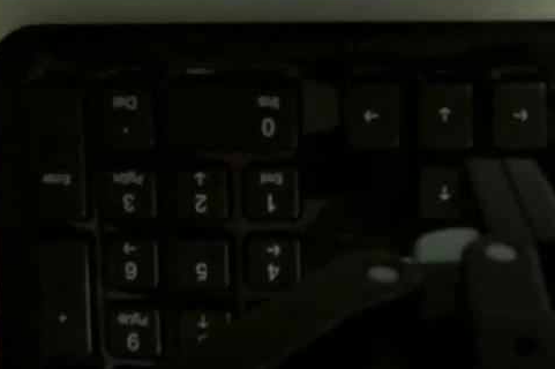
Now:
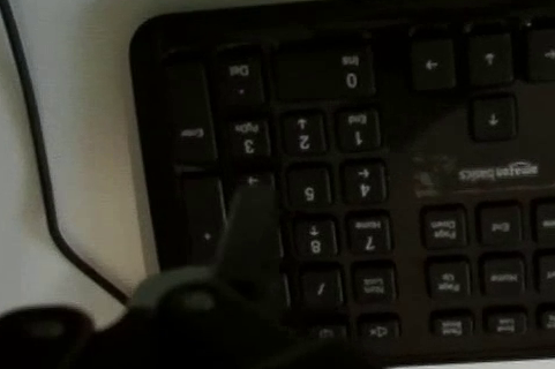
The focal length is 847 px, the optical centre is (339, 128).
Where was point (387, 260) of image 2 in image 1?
hidden
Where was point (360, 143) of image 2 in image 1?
[272, 210]
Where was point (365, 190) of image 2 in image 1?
[273, 273]
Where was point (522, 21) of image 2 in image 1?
[488, 71]
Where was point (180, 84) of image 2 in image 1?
[47, 115]
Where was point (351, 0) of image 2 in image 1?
[276, 27]
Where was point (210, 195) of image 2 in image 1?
[73, 264]
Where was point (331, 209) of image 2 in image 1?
[229, 294]
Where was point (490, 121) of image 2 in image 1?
[441, 195]
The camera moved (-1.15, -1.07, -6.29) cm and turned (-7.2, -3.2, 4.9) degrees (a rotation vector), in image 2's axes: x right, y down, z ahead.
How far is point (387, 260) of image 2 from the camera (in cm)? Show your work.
Match in image 1: hidden, so can't triangulate
Estimated depth ≈ 30.1 cm
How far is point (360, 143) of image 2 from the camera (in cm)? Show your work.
Match in image 1: (272, 210)
Lens distortion: small
Without the rotation = (272, 210) rotated by (7.2, 3.2, -4.9) degrees = (322, 107)
Shift in x = 322 - 360 = -38 px
Pixels from centre = 322 - 339 = -17 px
Depth = (focal length × move right - pixels from centre × move ahead) / shift = (847 × (-1.15) - (-17) × (-6.29)) / (-38) = (-974.05 - 106.93) / (-38) = -1080.98 / (-38) = 28.4 cm
